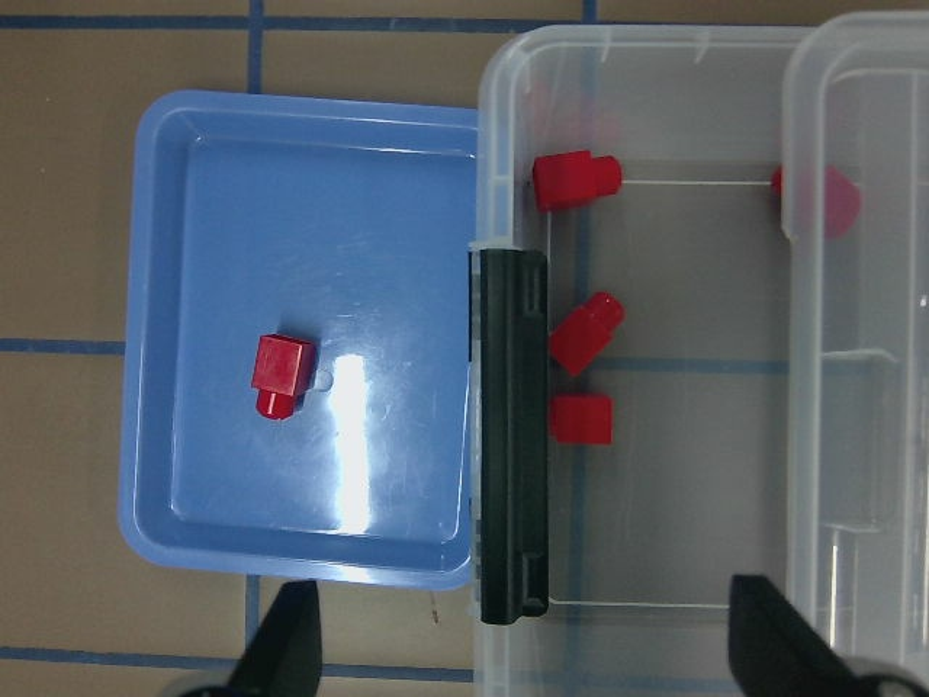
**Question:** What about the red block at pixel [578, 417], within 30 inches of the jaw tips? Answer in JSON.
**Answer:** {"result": true}

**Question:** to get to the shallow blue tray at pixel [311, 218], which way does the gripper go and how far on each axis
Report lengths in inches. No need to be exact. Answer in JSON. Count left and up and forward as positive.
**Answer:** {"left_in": 5, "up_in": 4, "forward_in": 12}

